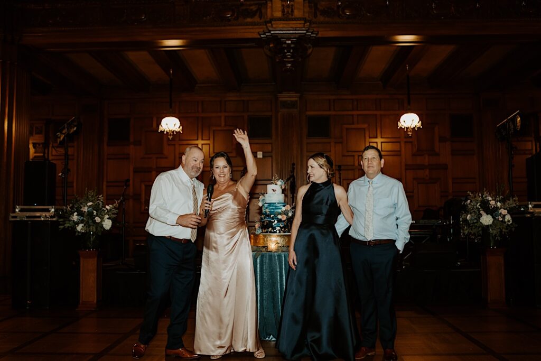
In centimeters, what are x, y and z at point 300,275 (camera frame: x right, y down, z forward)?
(23, 73, 344)

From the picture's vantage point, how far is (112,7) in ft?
23.1

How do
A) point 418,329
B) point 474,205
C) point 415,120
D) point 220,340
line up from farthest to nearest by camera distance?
point 415,120 → point 474,205 → point 418,329 → point 220,340

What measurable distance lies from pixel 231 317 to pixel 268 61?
6465mm

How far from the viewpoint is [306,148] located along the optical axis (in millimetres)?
10297

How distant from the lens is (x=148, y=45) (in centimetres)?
726

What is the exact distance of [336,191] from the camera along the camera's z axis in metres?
3.53

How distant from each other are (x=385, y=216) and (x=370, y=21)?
14.6 feet

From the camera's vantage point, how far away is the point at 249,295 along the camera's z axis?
349 cm

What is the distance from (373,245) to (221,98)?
762 centimetres

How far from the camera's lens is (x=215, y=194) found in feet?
11.6

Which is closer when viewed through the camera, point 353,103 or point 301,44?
point 301,44

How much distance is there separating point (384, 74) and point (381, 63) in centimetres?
60

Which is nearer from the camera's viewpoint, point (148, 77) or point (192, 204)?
point (192, 204)

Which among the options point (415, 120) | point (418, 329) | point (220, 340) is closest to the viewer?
point (220, 340)

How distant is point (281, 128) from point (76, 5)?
15.7ft

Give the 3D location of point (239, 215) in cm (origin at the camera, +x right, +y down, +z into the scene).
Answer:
(-25, 28, 350)

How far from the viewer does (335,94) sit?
10328 mm

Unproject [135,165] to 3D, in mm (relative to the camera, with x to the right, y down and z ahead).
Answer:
(-3171, -360, 10508)

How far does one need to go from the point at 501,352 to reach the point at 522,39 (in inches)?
216

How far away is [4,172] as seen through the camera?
680 cm

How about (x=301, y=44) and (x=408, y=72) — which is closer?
(x=301, y=44)

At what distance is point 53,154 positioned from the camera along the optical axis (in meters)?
10.6
